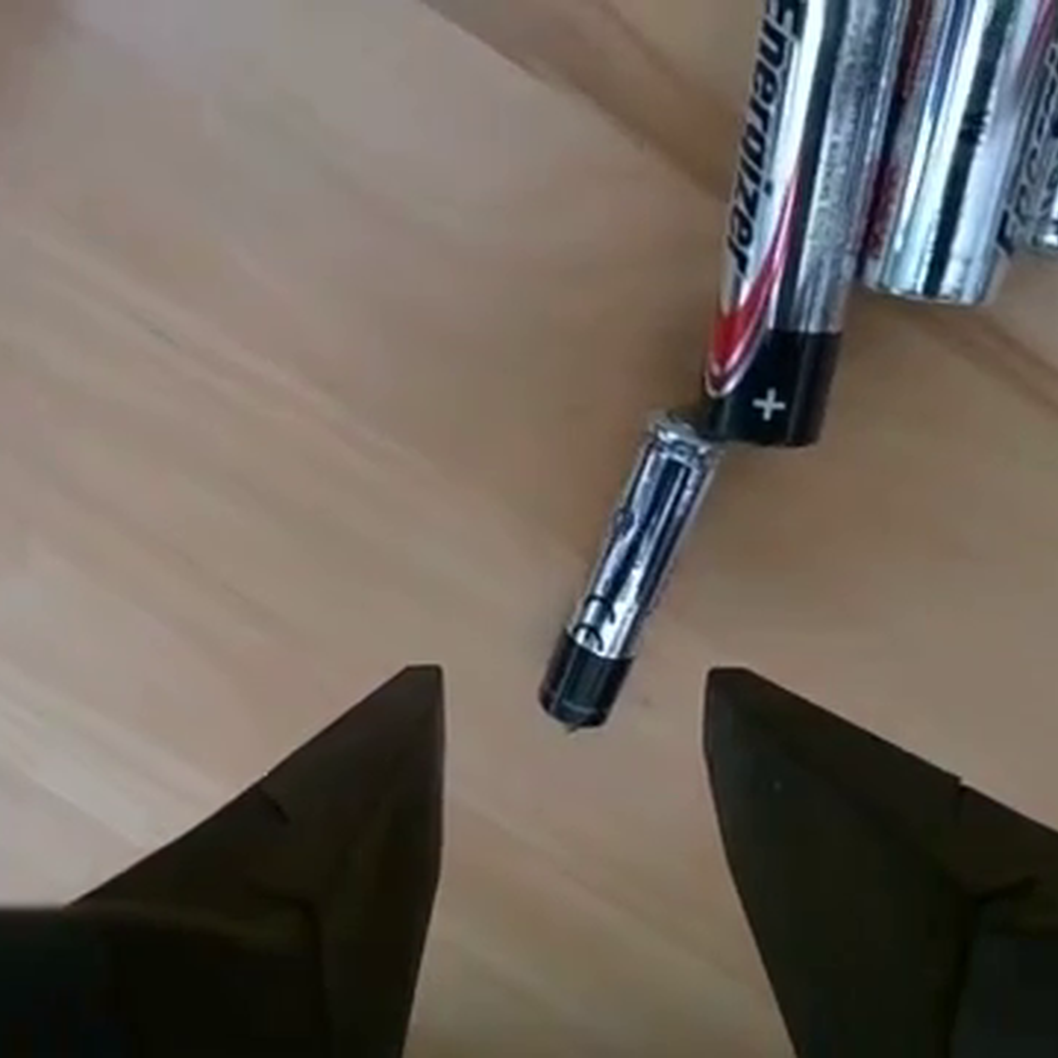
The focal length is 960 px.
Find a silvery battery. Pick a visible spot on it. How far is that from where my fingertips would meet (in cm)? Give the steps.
Where the fingertips would meet: at (599, 705), depth ≈ 11.0 cm
Silvery battery: at (977, 89), depth ≈ 9.0 cm
Ahead = object depth − fingertip depth = 9.0 − 11.0 = -2.0 cm
Right of the fingertips ≈ 3.4 cm
Down from the fingertips ≈ -6.2 cm
Total distance = √(ahead² + right² + down²) = √((-2.0)² + 3.4² + (-6.2)²) = 7.3 cm
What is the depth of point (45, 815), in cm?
17.0
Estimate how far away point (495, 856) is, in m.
0.150
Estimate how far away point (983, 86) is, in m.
0.089
